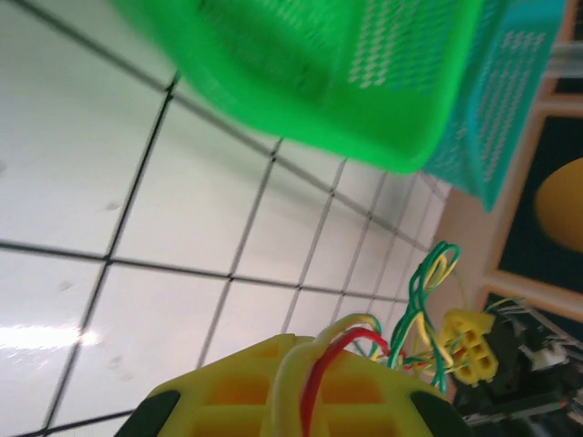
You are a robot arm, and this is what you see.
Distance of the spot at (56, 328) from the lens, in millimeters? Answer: 188
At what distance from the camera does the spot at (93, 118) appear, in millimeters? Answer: 176
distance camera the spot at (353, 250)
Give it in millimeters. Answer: 433
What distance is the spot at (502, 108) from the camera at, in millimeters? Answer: 525
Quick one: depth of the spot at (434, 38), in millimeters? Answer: 274
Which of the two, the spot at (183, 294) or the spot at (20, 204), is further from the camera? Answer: spot at (183, 294)
